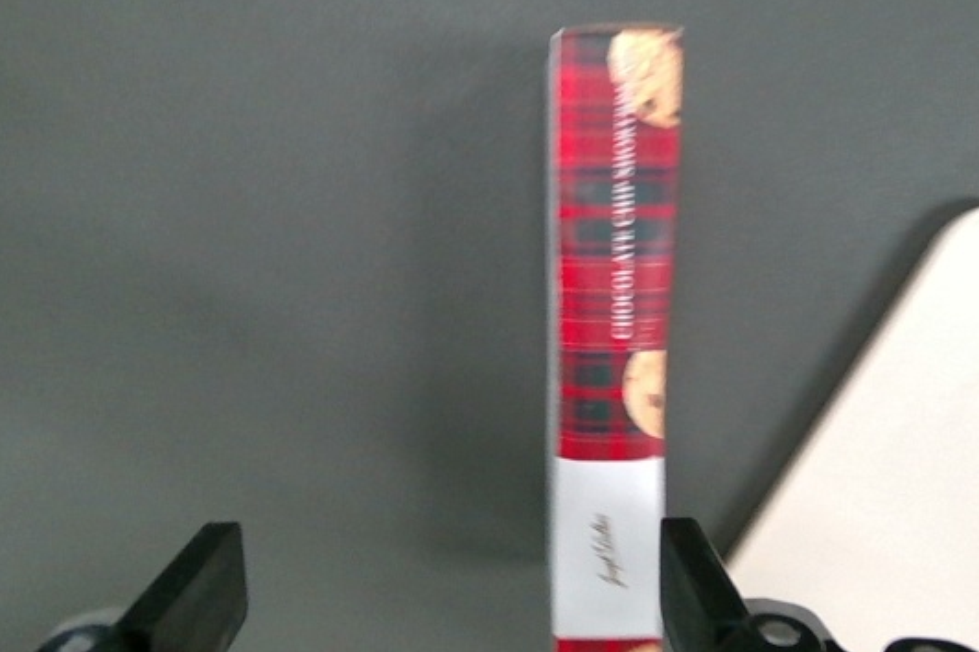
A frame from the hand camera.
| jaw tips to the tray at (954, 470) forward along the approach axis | 18.4 cm |
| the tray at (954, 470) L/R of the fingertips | Right |
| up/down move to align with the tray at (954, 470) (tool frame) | Down 6.9 cm |
